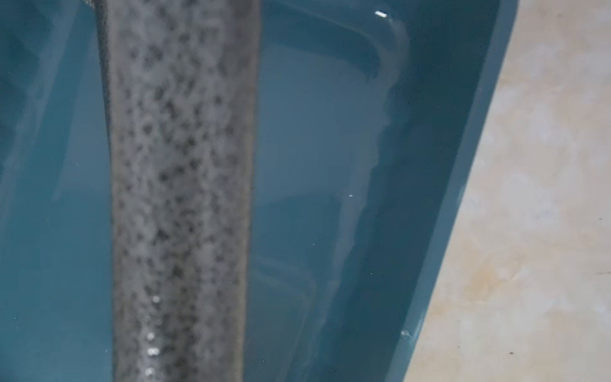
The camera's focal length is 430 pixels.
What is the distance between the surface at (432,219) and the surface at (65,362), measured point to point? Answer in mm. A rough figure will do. 212 millimetres
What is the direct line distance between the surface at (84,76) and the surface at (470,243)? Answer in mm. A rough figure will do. 250 millimetres
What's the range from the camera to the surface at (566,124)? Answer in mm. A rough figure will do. 314 millimetres
